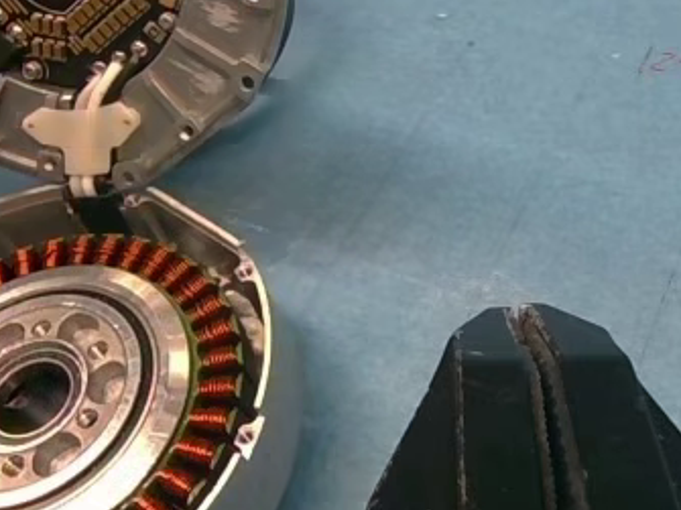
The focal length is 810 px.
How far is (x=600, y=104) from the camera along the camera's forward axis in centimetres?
20.3

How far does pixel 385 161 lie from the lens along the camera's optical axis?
20.6cm

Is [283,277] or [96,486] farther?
[283,277]

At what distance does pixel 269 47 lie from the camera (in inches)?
6.46

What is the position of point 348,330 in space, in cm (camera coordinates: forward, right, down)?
(18.1, 0.2, 1.7)

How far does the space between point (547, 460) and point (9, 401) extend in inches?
4.75

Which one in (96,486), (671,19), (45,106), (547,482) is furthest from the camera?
(671,19)

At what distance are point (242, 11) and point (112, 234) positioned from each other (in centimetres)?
5.7

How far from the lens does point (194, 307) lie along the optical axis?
0.534 ft

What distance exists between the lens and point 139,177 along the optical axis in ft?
0.577

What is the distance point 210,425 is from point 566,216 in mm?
96

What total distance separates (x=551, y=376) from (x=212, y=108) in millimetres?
112

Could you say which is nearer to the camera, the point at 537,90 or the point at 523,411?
the point at 523,411

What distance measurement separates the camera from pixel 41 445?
14.7 cm

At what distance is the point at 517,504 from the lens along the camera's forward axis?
63 mm

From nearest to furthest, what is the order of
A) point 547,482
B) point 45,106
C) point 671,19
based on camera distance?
point 547,482
point 45,106
point 671,19

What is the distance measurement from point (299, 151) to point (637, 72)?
0.092 metres

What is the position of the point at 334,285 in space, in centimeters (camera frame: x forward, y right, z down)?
(18.8, -0.1, 0.7)

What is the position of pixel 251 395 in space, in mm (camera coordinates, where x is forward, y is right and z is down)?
(149, -16, 26)

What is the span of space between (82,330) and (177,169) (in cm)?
6.6

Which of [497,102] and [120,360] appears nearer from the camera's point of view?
[120,360]

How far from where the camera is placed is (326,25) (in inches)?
9.46

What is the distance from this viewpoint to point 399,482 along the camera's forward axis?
2.70 inches
